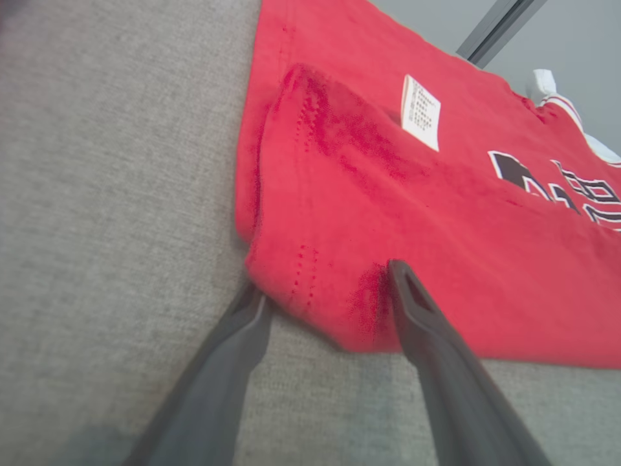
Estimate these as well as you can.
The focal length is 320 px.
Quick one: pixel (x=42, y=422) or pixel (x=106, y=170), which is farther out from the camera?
pixel (x=106, y=170)
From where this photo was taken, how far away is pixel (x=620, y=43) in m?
0.495
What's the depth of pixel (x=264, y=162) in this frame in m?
0.106
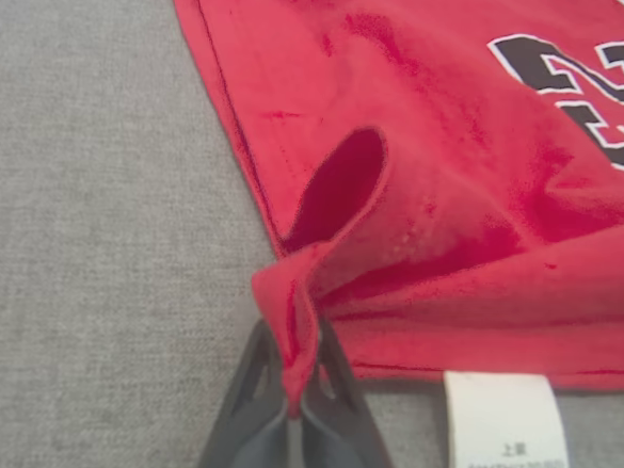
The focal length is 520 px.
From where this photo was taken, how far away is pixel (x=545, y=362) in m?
0.121
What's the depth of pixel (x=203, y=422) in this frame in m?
0.102
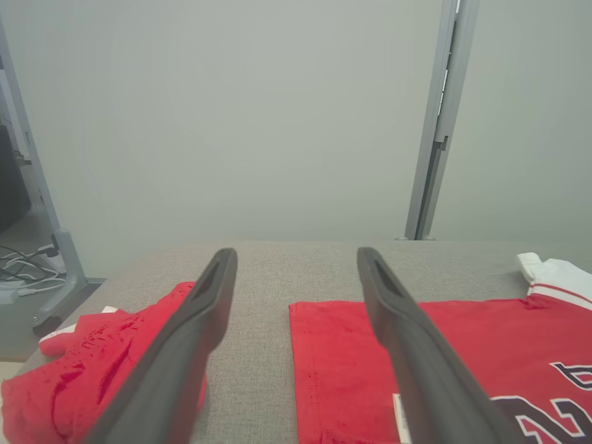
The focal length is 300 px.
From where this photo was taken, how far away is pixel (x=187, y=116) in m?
0.690
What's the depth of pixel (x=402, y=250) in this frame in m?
0.447
